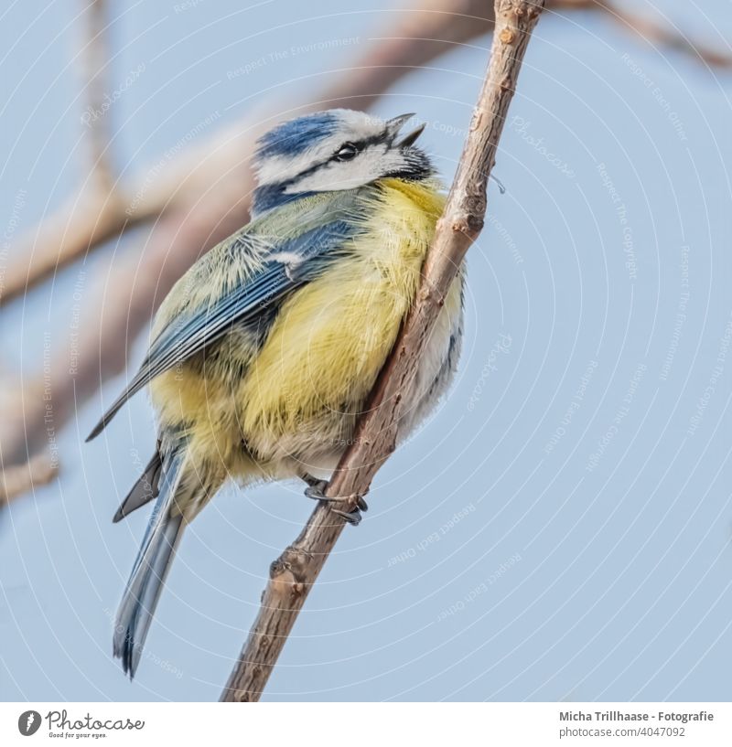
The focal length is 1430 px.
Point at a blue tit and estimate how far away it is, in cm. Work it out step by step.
Location: (286, 333)
Endpoints: (117, 653), (405, 118)
Apparent size = √((405 − 117)² + (653 − 118)²) = 608 px
Physical size ≈ 10.2 cm
Distance from the camera = focal length × physical size ÷ apparent size = 1430 × 10.2 ÷ 608 = 24.0 cm
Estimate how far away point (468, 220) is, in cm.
21.7
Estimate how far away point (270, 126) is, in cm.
24.8
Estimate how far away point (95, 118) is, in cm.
24.8
